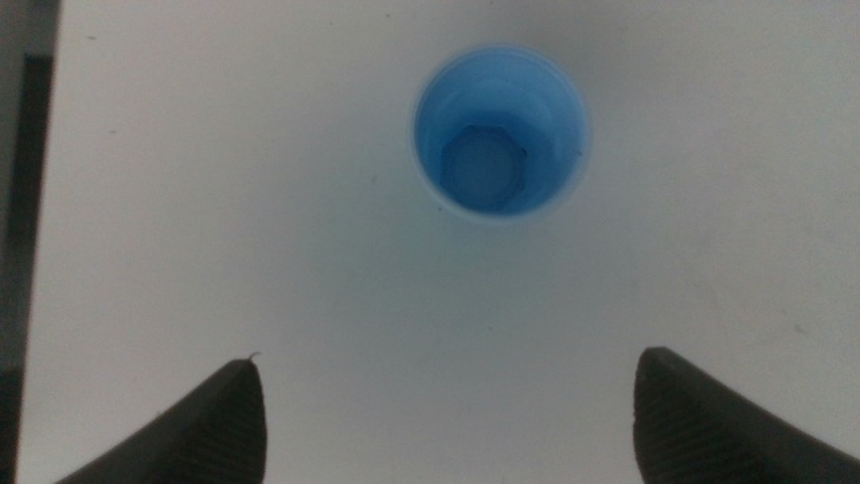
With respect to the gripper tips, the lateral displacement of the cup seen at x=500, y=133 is 3.2 cm to the right.
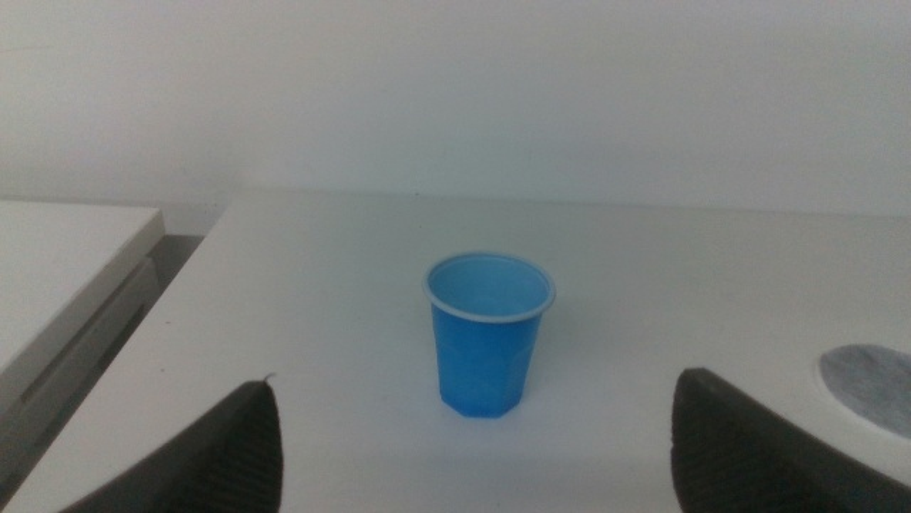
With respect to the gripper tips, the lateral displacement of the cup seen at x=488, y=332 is 1.3 cm to the right.
